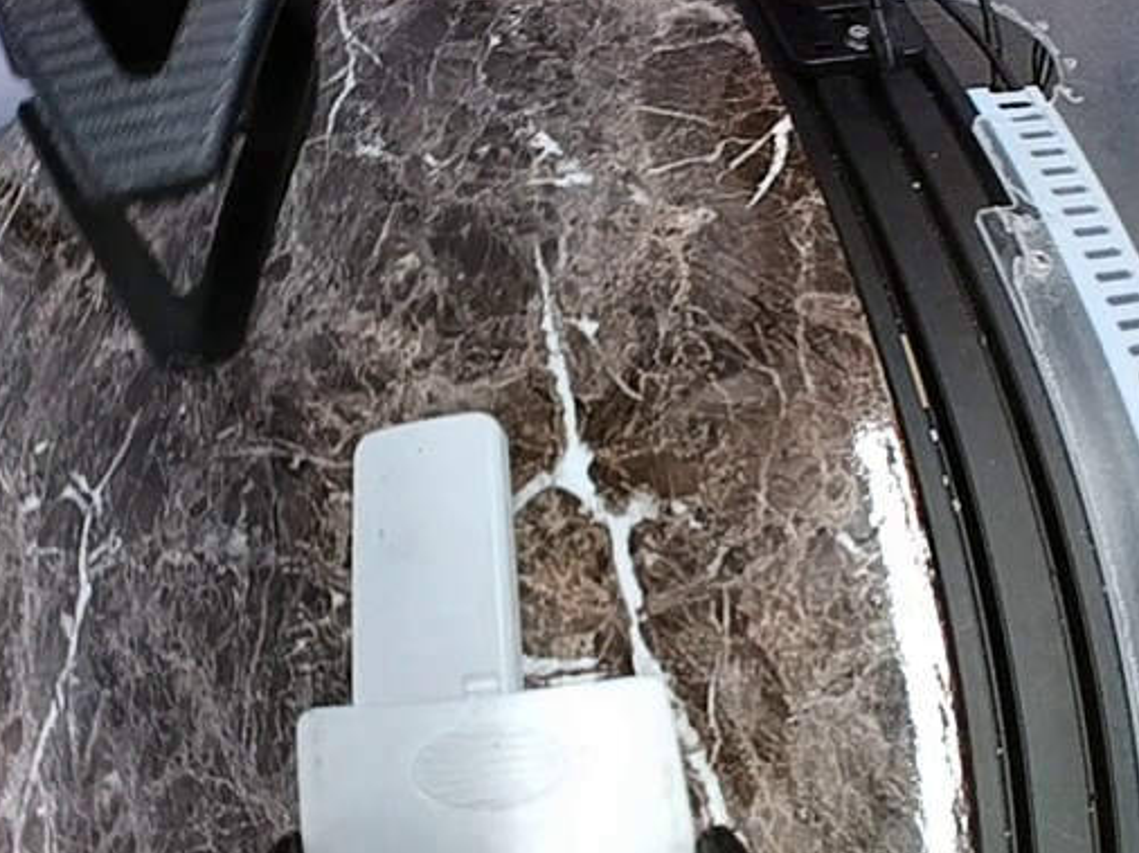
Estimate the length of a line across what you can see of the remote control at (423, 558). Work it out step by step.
Physical size ≈ 5.4 cm
Edge pixels: (352, 562), (514, 555)
Size in pixels = √((514 - 352)² + (562 - 555)²) = 162 px
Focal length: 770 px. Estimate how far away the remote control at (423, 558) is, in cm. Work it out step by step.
Depth = focal length × physical size / size in pixels = 770 × 5.4 / 162 = 25.7 cm
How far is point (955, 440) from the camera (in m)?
0.225
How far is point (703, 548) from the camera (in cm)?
23.7
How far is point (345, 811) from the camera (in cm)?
8.7
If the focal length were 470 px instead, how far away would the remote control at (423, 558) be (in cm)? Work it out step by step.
Depth = focal length × physical size / size in pixels = 470 × 5.4 / 162 = 15.7 cm
